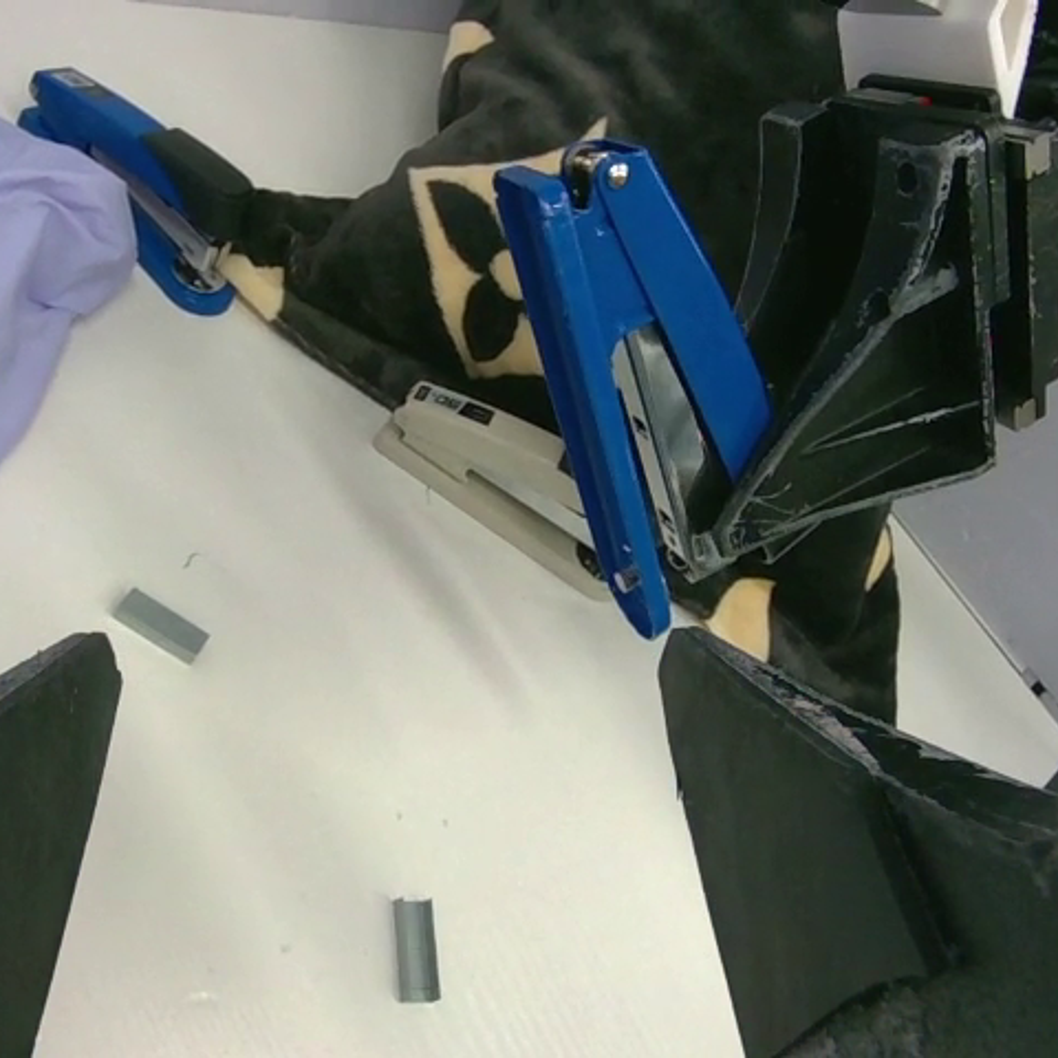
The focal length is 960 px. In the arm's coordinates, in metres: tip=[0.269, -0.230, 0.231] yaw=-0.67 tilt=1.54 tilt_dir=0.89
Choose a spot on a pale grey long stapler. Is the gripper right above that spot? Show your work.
Pale grey long stapler: pixel (486, 457)
Going straight down, the gripper lands at: (118, 972)
Error right in the picture ~ 0.131 m
Error up in the picture ~ 0.242 m
Picture right, in the arm's axes = (cos(yaw), sin(yaw)) = (cos(-0.67), sin(-0.67)) = (0.784, -0.621)
Picture up, in the arm's axes = (-sin(yaw), cos(yaw)) = (0.621, 0.784)
Move = error right * picture right + error up * picture up = 0.131 * (0.784, -0.621) + 0.242 * (0.621, 0.784) = (0.253, 0.108) m
New position = tip + move = (0.269, -0.230) + (0.253, 0.108) = (0.522, -0.122) m
Distance to move = sqrt(0.253**2 + 0.108**2) = 0.275 m
Lined up (within 0.02 m)? 0.275 >= 0.02, so no
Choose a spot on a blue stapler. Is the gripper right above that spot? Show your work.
Blue stapler: pixel (188, 186)
Going straight down, the gripper lands at: (118, 972)
Error right in the picture ~ -0.037 m (measured parallel to the ground, though from here the point appears right of the landing spot)
Error up in the picture ~ 0.329 m
Picture right, in the arm's axes = (cos(yaw), sin(yaw)) = (cos(-0.67), sin(-0.67)) = (0.784, -0.621)
Picture up, in the arm's axes = (-sin(yaw), cos(yaw)) = (0.621, 0.784)
Move = error right * picture right + error up * picture up = -0.037 * (0.784, -0.621) + 0.329 * (0.621, 0.784) = (0.175, 0.281) m
New position = tip + move = (0.269, -0.230) + (0.175, 0.281) = (0.444, 0.051) m
Distance to move = sqrt(0.175**2 + 0.281**2) = 0.331 m
Lined up (within 0.02 m)? 0.331 >= 0.02, so no
